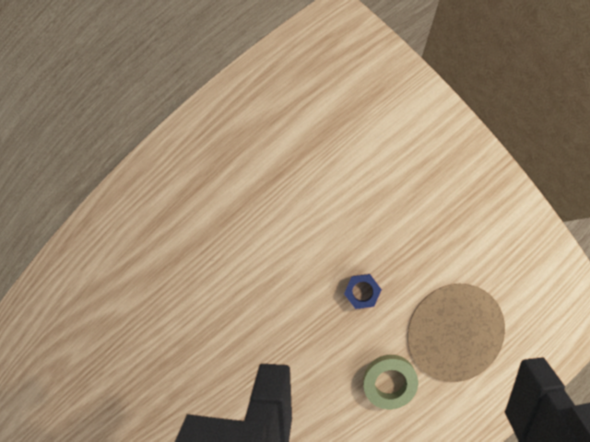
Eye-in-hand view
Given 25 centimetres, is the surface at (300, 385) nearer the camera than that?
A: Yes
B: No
B
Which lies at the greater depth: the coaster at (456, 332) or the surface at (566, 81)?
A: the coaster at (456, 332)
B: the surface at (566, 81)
B
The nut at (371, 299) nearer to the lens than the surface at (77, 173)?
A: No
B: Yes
B
